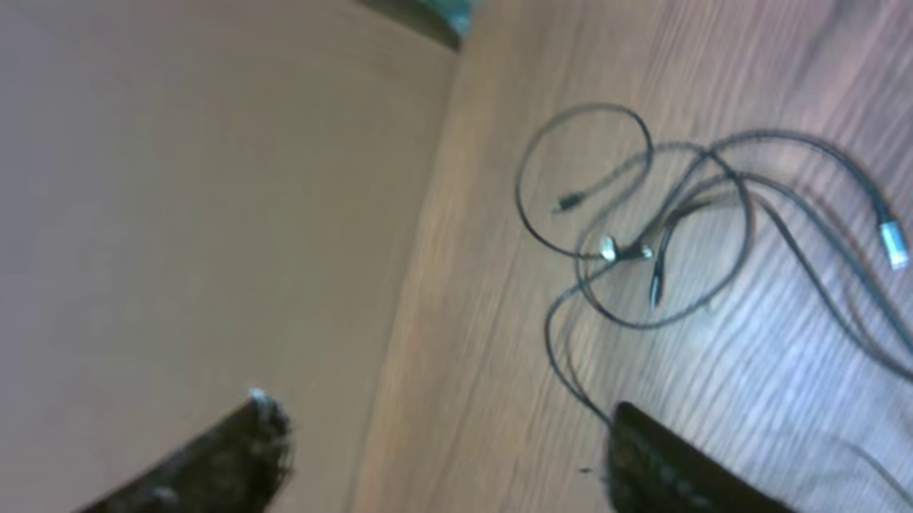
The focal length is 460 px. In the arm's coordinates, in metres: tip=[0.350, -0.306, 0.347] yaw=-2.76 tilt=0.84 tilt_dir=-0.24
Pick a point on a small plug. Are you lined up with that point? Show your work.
Small plug: at (892, 235)
Where the gripper would land, going straight down: (765, 306)
Error right in the picture ≈ 0.072 m
Error up in the picture ≈ 0.052 m
Picture right, in the arm's axes = (cos(yaw), sin(yaw)) = (cos(-2.76), sin(-2.76)) = (-0.928, -0.372)
Picture up, in the arm's axes = (-sin(yaw), cos(yaw)) = (0.372, -0.928)
Move = error right * picture right + error up * picture up = 0.072 * (-0.928, -0.372) + 0.052 * (0.372, -0.928) = (-0.047, -0.075) m
New position = tip + move = (0.350, -0.306) + (-0.047, -0.075) = (0.303, -0.381) m
Distance to move = sqrt((-0.047)^2 + (-0.075)^2) = 0.089 m
Lined up (within 0.02 m)? 0.089 >= 0.02, so no
